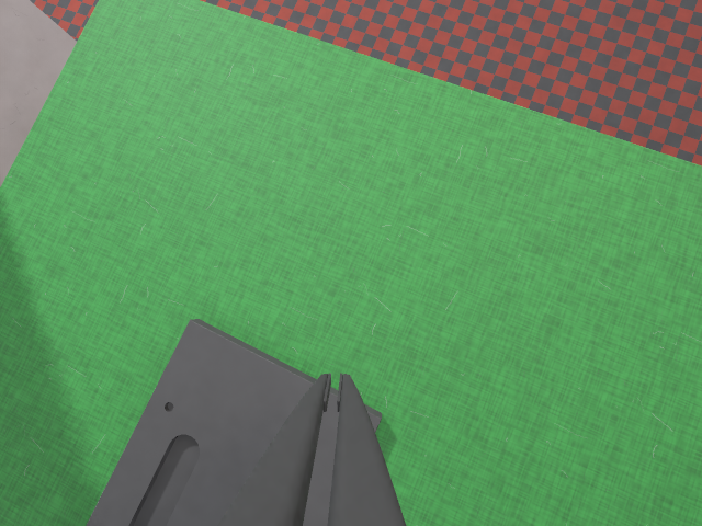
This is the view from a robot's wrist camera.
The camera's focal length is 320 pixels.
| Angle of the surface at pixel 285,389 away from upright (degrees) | 90 |
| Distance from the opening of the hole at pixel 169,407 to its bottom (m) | 0.003 |
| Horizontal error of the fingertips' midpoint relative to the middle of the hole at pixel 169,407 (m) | 0.126 |
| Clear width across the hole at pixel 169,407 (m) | 0.006 |
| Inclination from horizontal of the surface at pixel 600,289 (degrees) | 0 |
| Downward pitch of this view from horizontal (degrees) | 82 |
